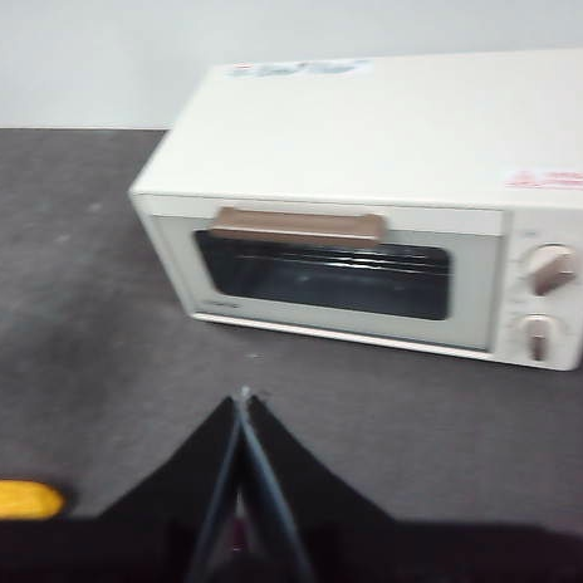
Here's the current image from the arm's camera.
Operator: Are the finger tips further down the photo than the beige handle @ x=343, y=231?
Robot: yes
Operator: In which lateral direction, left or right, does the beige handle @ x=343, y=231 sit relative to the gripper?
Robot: right
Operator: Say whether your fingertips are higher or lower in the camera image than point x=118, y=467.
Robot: higher
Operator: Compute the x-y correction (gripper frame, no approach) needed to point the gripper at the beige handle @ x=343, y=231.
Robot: 7.2 centimetres to the right; 2.9 centimetres down
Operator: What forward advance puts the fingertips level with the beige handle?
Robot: 28.1 centimetres
